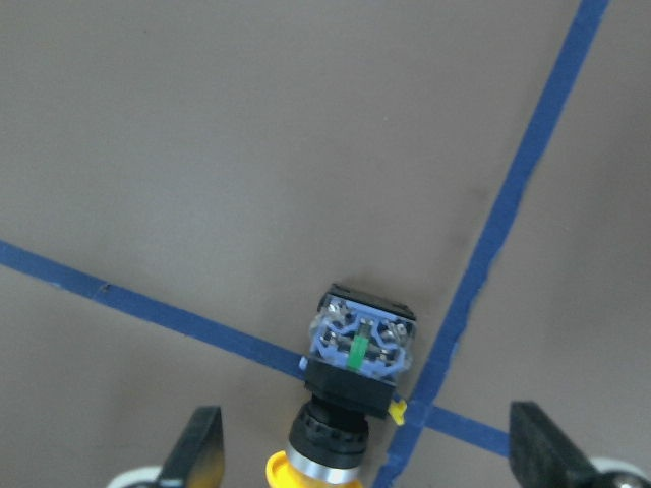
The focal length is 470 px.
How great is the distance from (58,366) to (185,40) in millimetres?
146

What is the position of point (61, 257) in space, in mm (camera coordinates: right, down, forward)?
(-111, 5, 197)

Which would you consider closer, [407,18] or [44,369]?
[407,18]

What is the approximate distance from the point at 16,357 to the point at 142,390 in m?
0.06

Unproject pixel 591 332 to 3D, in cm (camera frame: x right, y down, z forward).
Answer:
(10.5, 3.5, 18.6)

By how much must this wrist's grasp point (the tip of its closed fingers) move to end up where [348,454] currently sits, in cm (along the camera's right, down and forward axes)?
(-0.5, 1.6, 0.7)

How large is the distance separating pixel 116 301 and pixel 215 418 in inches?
3.33

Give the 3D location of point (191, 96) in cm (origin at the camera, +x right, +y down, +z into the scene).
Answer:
(-5.4, -6.0, 18.8)

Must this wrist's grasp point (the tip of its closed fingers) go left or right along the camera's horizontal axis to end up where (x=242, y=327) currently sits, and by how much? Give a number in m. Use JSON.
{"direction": "left", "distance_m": 0.047}

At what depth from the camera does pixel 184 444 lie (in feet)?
0.40

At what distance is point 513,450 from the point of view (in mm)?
143

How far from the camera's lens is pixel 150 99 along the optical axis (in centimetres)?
18.9

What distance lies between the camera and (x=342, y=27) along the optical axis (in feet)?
0.59

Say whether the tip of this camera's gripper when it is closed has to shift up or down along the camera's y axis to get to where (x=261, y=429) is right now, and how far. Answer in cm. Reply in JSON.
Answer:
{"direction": "down", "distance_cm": 2.0}

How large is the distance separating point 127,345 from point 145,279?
30mm

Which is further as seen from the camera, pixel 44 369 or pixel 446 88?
pixel 44 369

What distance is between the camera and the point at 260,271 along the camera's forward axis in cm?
19.2

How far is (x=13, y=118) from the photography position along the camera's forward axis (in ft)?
0.63

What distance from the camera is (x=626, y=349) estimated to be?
0.610 ft

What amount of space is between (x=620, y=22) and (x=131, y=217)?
20.4 centimetres

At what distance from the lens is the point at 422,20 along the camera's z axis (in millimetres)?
179

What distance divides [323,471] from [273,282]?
0.239 ft

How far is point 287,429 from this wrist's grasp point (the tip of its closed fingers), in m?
0.05

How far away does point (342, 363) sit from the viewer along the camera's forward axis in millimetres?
165
